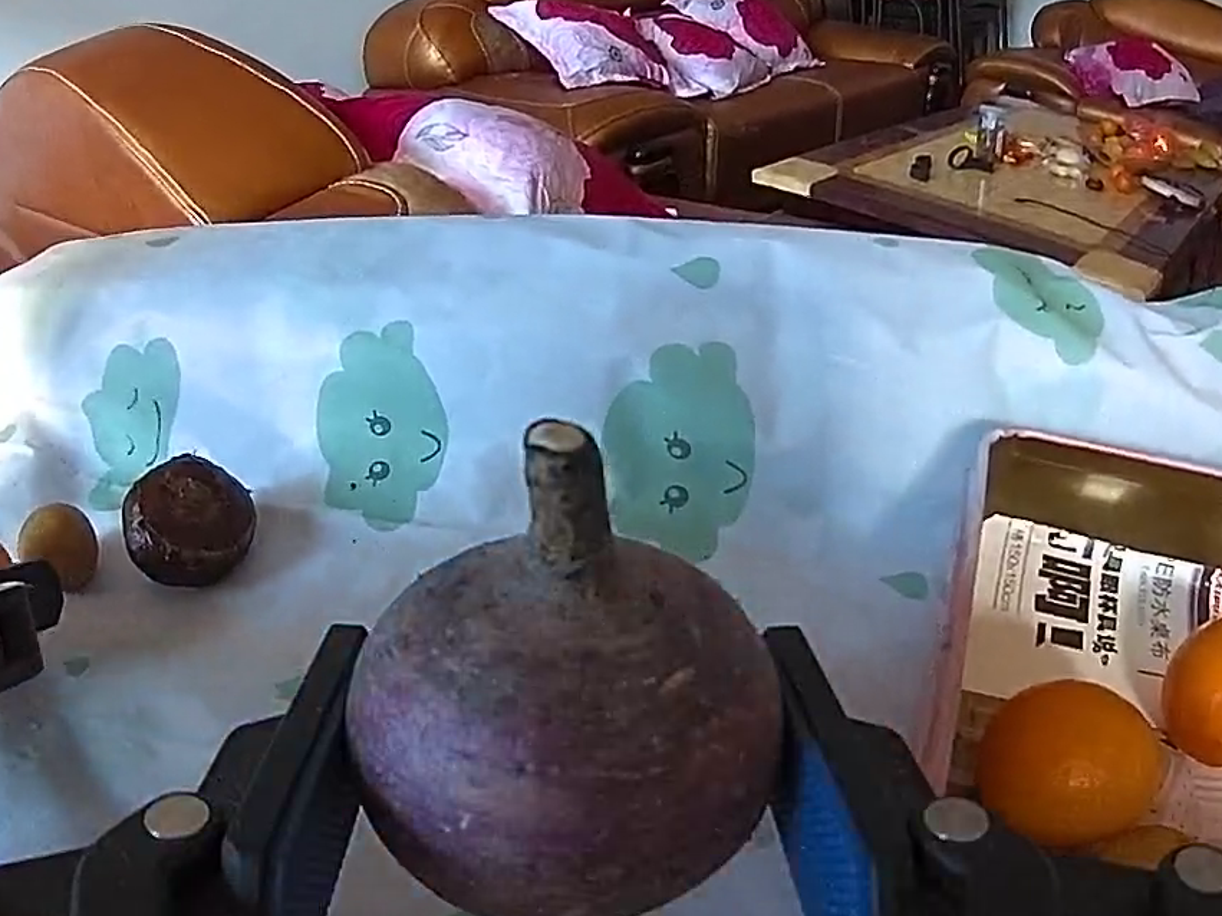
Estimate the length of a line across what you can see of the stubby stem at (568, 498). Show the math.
Real size: about 1.6 cm
Edges: (564, 421), (572, 575)
Size in pixels = sqrt((572 - 564)^2 + (575 - 421)^2) = 154 px
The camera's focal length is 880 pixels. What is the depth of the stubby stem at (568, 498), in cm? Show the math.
Depth = focal length * real size / size in pixels = 880 * 1.6 / 154 = 9.1 cm
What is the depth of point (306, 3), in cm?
228.7
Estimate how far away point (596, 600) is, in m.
0.090
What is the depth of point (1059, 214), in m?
1.399
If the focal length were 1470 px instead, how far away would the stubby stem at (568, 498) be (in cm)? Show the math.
Depth = focal length * real size / size in pixels = 1470 * 1.6 / 154 = 15.3 cm
